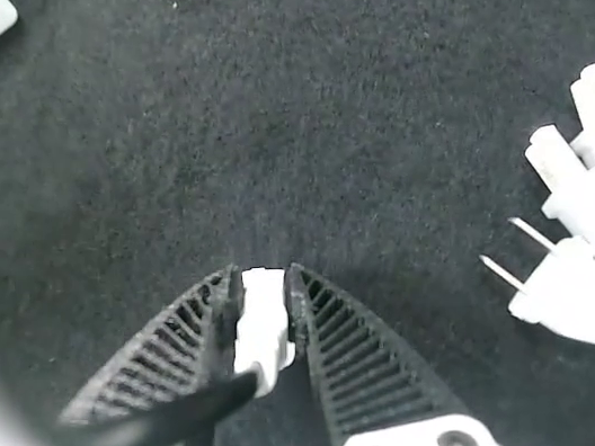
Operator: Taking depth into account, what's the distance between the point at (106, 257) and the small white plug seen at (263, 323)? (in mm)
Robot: About 57 mm
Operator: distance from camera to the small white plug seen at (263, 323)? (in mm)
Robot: About 115 mm
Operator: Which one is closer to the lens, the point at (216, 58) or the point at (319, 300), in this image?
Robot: The point at (319, 300)
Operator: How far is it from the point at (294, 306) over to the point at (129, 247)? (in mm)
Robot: About 56 mm
